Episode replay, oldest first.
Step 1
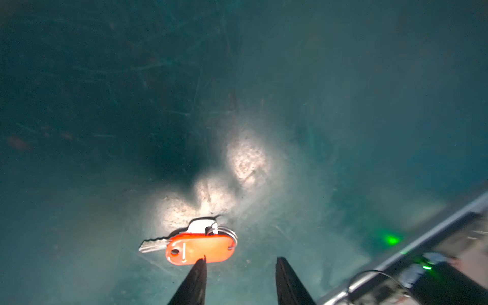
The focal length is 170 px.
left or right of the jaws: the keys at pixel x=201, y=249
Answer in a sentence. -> Compared with the jaws, the keys at pixel x=201, y=249 are off to the left.
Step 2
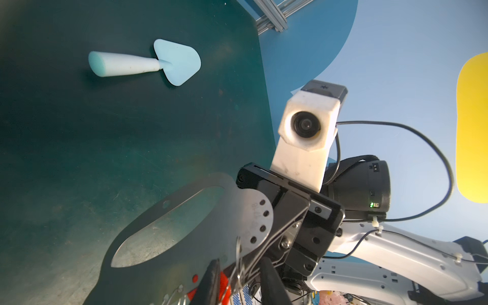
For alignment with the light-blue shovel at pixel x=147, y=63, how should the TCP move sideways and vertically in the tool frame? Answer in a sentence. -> In the plane at right angles to the fingers, the tool must move to align with the light-blue shovel at pixel x=147, y=63 by 0.140 meters to the left and 0.104 meters up.
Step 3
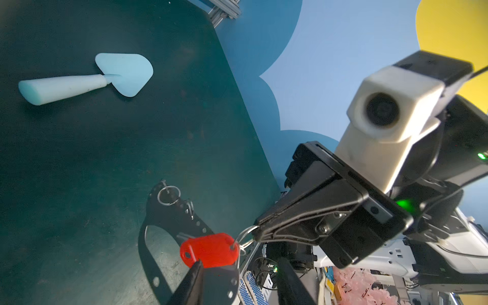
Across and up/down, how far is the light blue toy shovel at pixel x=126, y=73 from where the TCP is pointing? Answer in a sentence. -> Pointing the fingers straight at the light blue toy shovel at pixel x=126, y=73 calls for a shift of 0.199 meters to the left and 0.091 meters up.
